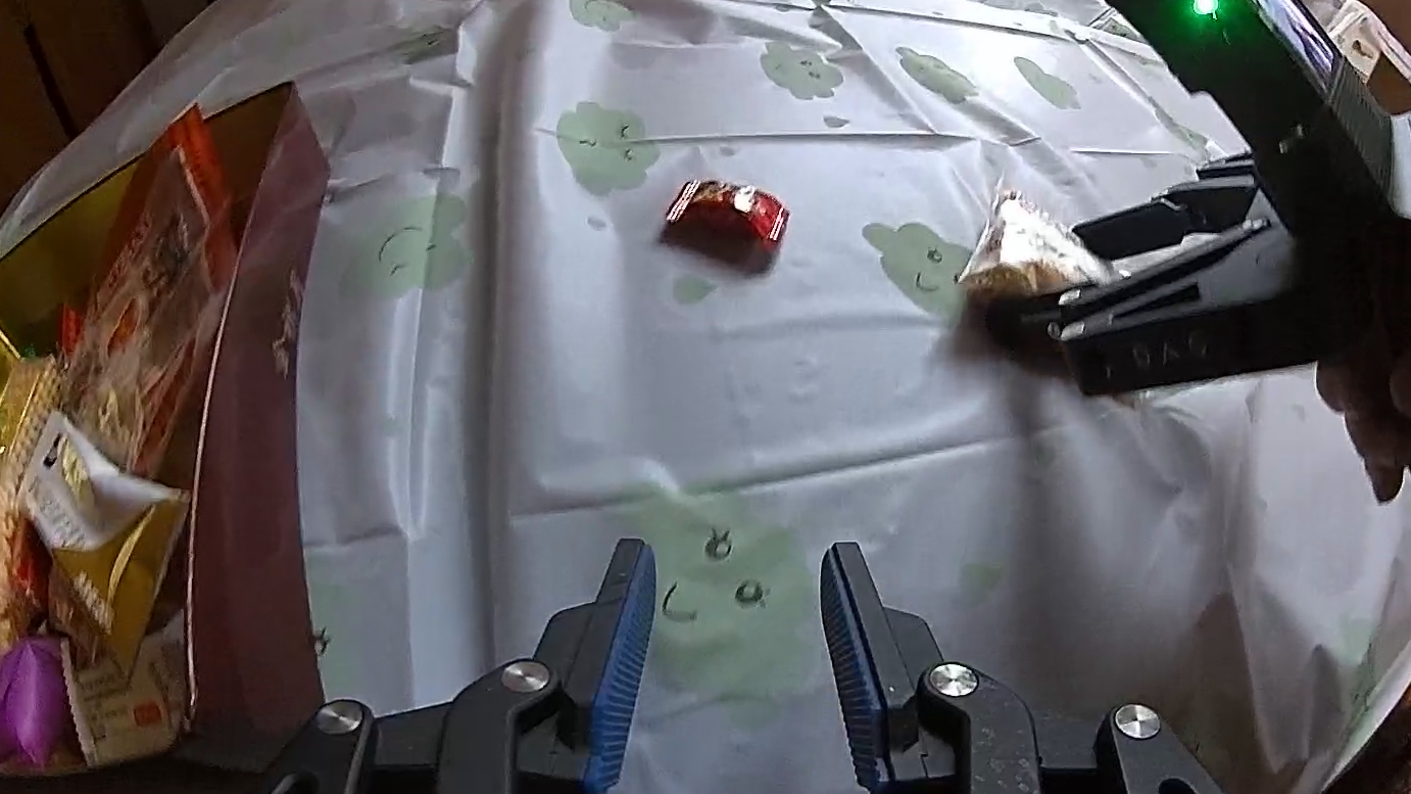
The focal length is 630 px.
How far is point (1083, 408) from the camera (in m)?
0.19
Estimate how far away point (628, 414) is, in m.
0.17
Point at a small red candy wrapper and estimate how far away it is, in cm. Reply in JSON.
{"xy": [708, 206], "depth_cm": 21.1}
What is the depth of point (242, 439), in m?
0.12
